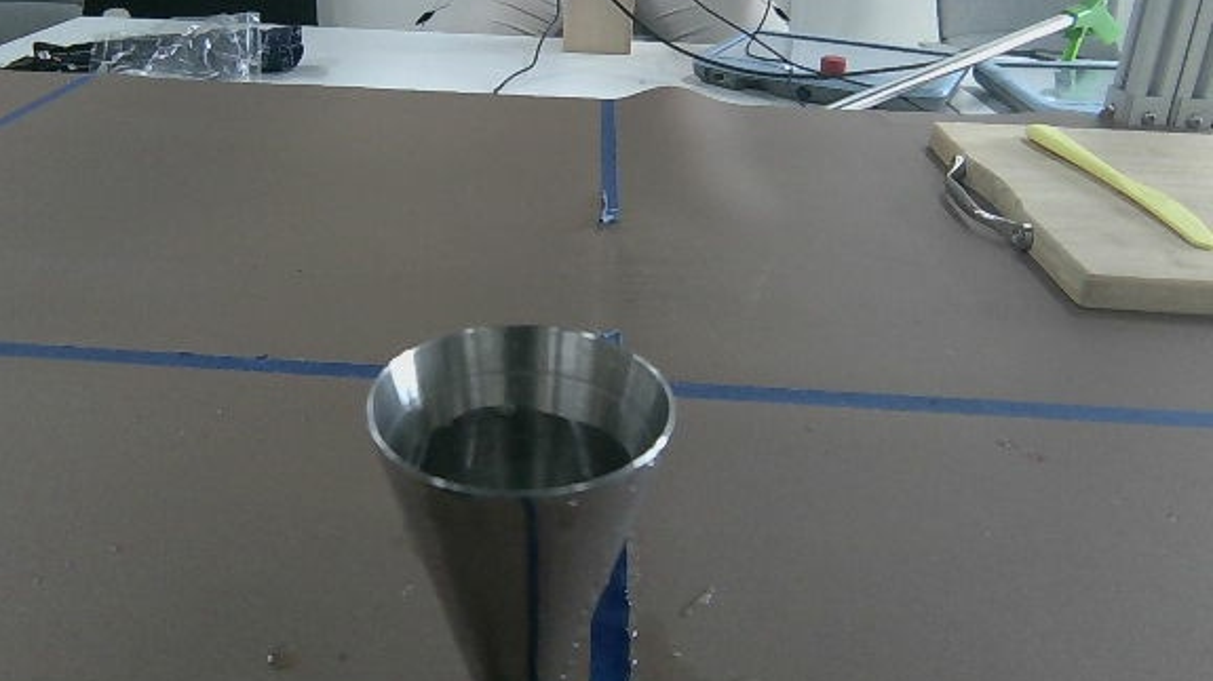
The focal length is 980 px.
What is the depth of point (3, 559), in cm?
27.9
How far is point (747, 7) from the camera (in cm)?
156.0
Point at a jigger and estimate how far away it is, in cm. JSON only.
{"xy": [522, 435], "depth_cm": 16.9}
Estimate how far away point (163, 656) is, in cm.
24.9
